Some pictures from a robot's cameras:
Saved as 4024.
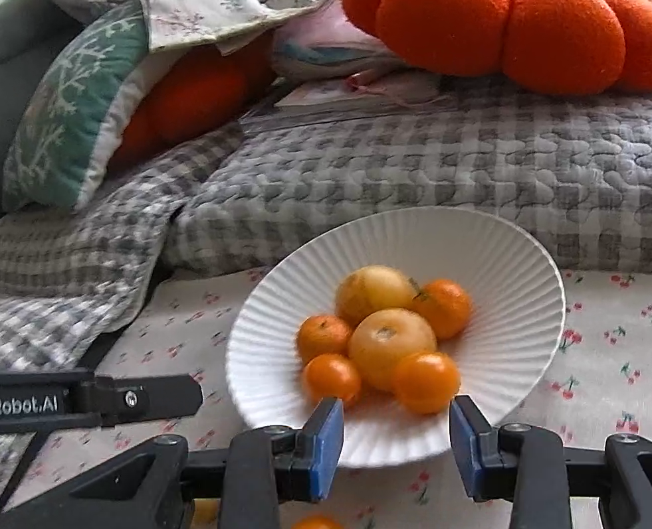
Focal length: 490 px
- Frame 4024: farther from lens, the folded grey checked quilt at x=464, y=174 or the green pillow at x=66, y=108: The green pillow.
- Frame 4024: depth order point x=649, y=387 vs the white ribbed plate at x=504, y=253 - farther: The white ribbed plate at x=504, y=253.
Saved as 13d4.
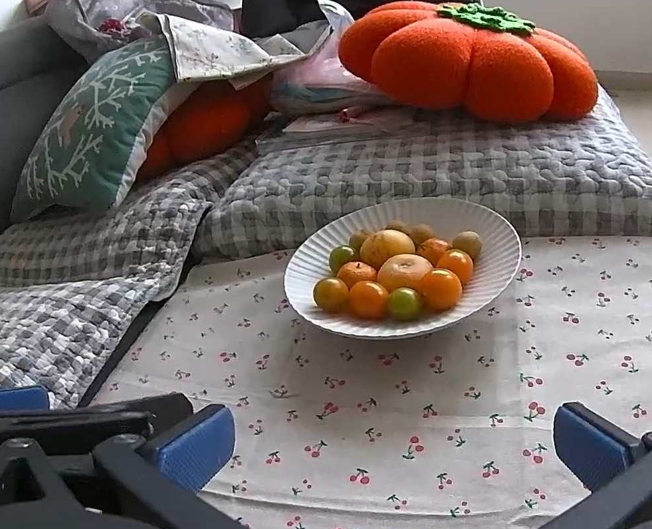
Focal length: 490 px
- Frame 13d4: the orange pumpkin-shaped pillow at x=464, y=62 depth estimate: 535 mm.
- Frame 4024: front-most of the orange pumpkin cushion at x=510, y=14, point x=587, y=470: Point x=587, y=470.
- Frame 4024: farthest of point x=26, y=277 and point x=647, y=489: Point x=26, y=277.
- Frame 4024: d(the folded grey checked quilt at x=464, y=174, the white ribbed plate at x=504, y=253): 81 mm.
